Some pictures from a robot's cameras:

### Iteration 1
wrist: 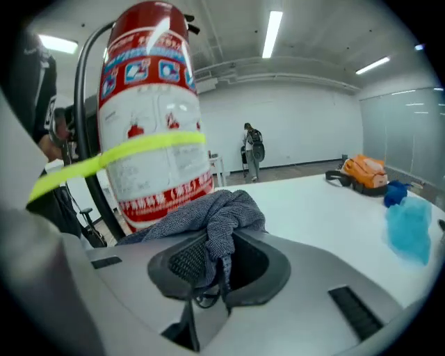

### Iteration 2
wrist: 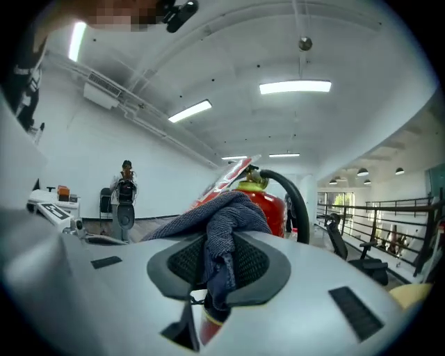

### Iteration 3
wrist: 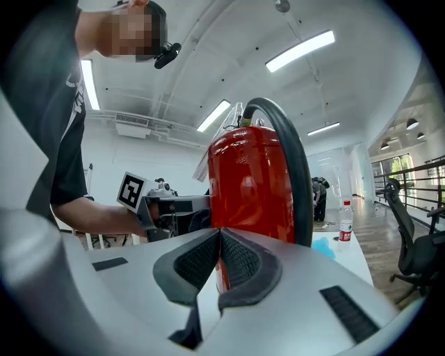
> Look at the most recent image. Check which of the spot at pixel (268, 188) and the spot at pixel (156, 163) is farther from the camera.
Of the spot at pixel (268, 188) and the spot at pixel (156, 163), the more distant from the viewpoint is the spot at pixel (156, 163).
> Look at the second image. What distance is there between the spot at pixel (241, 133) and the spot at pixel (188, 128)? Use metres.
The 3D distance between the spot at pixel (241, 133) and the spot at pixel (188, 128) comes to 2.3 meters.
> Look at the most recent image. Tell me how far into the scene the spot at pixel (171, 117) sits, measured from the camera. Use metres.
From the lens, the spot at pixel (171, 117) is about 3.1 meters away.
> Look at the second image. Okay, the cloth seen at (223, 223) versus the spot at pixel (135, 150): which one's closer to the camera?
Between the spot at pixel (135, 150) and the cloth seen at (223, 223), the nearer to the camera turns out to be the cloth seen at (223, 223).
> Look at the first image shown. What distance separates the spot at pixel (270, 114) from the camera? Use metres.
The distance between the camera and the spot at pixel (270, 114) comes out to 2.9 meters.
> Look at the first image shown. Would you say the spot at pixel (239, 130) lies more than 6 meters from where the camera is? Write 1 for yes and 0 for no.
0
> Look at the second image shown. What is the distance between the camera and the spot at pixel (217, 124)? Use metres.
The camera is separated from the spot at pixel (217, 124) by 3.9 meters.
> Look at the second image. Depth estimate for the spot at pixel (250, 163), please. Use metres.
The spot at pixel (250, 163) appears at a camera distance of 0.2 meters.
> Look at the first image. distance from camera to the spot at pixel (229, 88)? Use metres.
The camera sees the spot at pixel (229, 88) at a depth of 2.8 meters.
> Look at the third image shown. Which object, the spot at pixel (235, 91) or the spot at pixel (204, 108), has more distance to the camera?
Between the spot at pixel (235, 91) and the spot at pixel (204, 108), the one lying at greater depth is the spot at pixel (204, 108).
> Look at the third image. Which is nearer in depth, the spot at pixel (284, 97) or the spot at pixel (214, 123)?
Of the spot at pixel (284, 97) and the spot at pixel (214, 123), the shallower in depth is the spot at pixel (284, 97).
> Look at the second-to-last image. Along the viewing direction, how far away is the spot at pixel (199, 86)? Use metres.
The range from the camera to the spot at pixel (199, 86) is 2.2 meters.
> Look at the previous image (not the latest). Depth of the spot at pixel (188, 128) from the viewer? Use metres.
Measured from the camera, the spot at pixel (188, 128) is 4.1 meters away.
